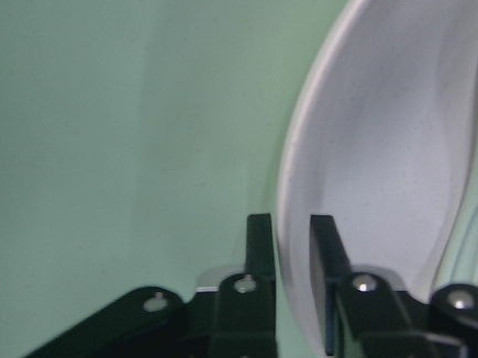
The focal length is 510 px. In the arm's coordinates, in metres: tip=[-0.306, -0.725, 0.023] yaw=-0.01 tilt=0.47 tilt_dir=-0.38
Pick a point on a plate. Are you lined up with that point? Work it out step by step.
Plate: at (377, 149)
Where the gripper would land: (293, 248)
Error right in the image: about 0.037 m
Error up in the image: about 0.021 m
Image right, in the arm's axes = (cos(yaw), sin(yaw)) = (cos(-0.01), sin(-0.01)) = (1.000, -0.010)
Image up, in the arm's axes = (-sin(yaw), cos(yaw)) = (0.010, 1.000)
Move = error right * image right + error up * image up = 0.037 * (1.000, -0.010) + 0.021 * (0.010, 1.000) = (0.037, 0.021) m
Target = tip + move = (-0.306, -0.725) + (0.037, 0.021) = (-0.269, -0.704) m
Length of the move = sqrt(0.037^2 + 0.021^2) = 0.043 m
Lined up (within 0.02 m)? 0.043 >= 0.02, so no
